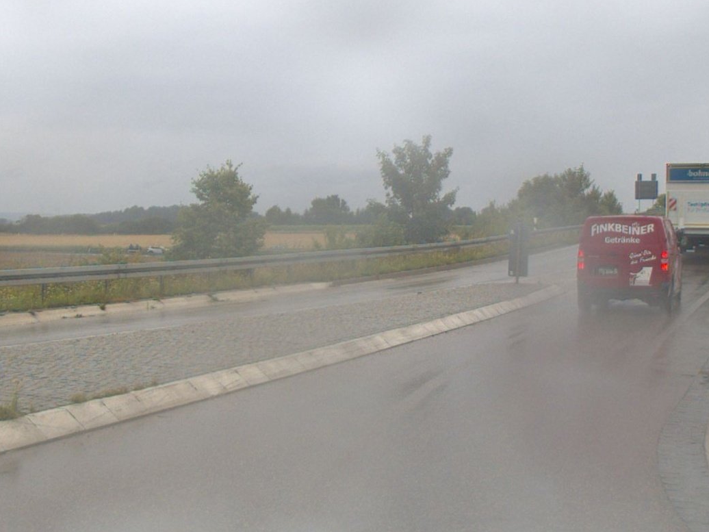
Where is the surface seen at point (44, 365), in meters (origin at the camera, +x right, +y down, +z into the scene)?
(-3.32, 1.02, 11.73)

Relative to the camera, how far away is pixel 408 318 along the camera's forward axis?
1844 centimetres

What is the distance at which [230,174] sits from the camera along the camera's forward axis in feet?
123

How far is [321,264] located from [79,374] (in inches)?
870

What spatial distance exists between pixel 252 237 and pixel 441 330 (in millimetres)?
19716

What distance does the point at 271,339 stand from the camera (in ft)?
47.9

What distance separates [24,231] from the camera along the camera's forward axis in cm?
963

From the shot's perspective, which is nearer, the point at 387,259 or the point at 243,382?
the point at 243,382

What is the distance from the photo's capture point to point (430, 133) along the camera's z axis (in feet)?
166

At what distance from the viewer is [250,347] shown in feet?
45.2

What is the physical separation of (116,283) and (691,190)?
78.6ft

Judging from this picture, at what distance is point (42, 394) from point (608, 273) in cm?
1472

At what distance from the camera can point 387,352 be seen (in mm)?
15389

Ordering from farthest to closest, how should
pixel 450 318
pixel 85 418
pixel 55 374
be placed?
1. pixel 450 318
2. pixel 55 374
3. pixel 85 418

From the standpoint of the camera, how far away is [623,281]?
21.9 meters

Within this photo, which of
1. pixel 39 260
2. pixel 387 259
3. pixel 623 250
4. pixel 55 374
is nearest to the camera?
pixel 55 374

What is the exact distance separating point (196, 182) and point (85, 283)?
49.0ft

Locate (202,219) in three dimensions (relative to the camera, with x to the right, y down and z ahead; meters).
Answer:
(-5.15, -1.51, 37.27)

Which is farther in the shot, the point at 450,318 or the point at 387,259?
the point at 387,259

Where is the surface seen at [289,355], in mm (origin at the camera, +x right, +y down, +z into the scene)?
(-779, 1023, 13302)

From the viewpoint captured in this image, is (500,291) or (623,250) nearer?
(623,250)

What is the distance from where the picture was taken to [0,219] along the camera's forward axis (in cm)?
941

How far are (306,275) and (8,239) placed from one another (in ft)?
72.9
